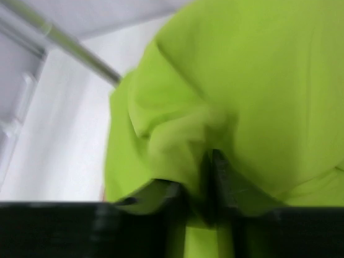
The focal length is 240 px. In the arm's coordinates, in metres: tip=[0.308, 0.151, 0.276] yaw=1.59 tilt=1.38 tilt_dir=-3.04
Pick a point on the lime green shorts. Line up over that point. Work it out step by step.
Lime green shorts: pixel (279, 77)
Spot straight below the gripper: (191, 163)
Offset right in the picture ≈ 0.060 m
Offset up in the picture ≈ 0.074 m
Picture right, in the arm's axes = (cos(yaw), sin(yaw)) = (cos(1.59), sin(1.59)) = (-0.019, 1.000)
Picture up, in the arm's axes = (-sin(yaw), cos(yaw)) = (-1.000, -0.019)
Move = offset right × picture right + offset up × picture up = 0.060 × (-0.019, 1.000) + 0.074 × (-1.000, -0.019) = (-0.075, 0.059) m
New position = tip + move = (0.308, 0.151) + (-0.075, 0.059) = (0.233, 0.210) m
Length of the move = √((-0.075)² + 0.059²) = 0.095 m
Already lined up (within 0.02 m)? 0.095 ≥ 0.02, so no
